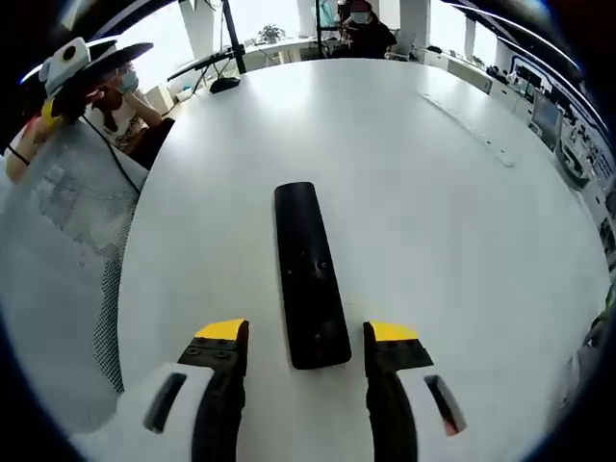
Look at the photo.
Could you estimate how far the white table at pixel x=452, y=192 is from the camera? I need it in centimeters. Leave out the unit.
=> 17.4
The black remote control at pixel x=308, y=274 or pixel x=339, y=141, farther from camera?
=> pixel x=339, y=141
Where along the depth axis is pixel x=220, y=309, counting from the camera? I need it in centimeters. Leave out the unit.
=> 13.8
